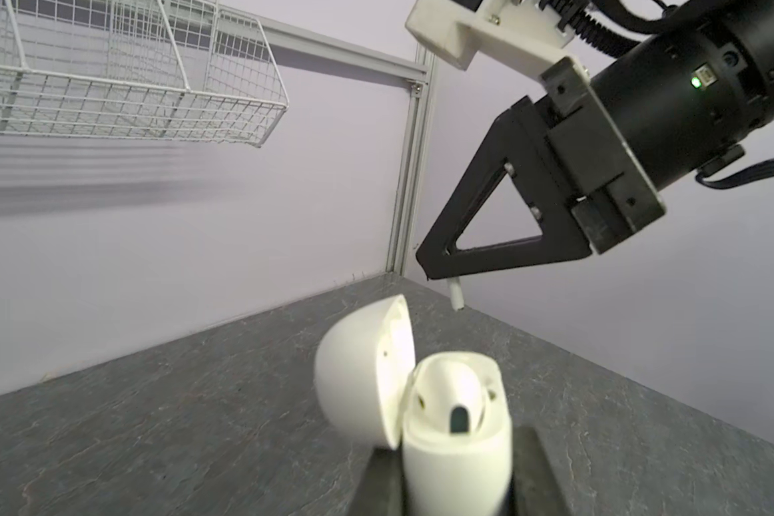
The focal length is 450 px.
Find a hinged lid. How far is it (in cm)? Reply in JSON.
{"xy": [354, 383], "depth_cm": 8.2}
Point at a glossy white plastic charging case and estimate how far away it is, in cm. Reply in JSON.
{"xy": [457, 486], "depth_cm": 7.5}
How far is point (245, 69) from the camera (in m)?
0.59
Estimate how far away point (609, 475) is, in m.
0.48
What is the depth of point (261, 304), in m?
0.71
